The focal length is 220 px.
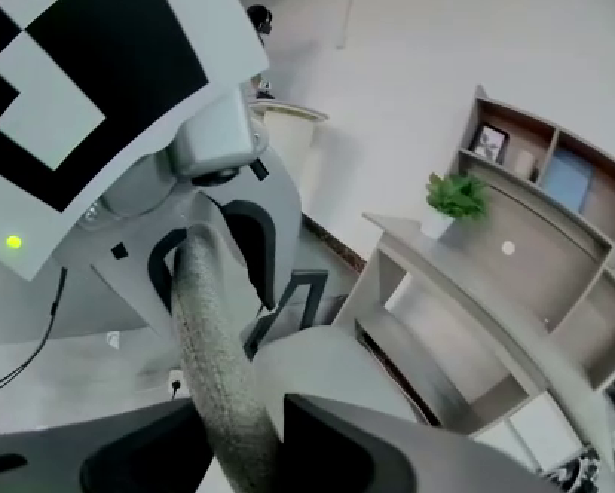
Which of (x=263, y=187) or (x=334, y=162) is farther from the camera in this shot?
(x=334, y=162)

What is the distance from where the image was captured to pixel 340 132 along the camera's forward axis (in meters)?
1.435

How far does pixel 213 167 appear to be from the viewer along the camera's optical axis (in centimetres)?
6.4

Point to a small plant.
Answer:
(459, 193)

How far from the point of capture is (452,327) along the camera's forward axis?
0.896 meters

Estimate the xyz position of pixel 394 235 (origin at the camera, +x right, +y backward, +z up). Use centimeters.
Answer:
(26.1, -69.0, 3.7)

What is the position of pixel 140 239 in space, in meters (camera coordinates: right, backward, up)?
(-0.065, -0.073, 0.005)

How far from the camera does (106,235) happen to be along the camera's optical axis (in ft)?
0.204

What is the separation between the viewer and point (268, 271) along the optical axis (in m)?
0.121

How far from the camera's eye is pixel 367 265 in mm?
795

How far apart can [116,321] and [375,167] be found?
142.1 cm

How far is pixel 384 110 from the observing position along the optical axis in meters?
1.177

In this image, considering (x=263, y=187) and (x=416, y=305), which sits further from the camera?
(x=416, y=305)

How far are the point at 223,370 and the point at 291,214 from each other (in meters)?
0.078

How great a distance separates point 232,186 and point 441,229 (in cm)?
87.4

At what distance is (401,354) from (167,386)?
960 mm

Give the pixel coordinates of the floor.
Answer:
(11,360)

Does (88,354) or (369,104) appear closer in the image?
(88,354)

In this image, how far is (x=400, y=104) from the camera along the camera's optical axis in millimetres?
1099
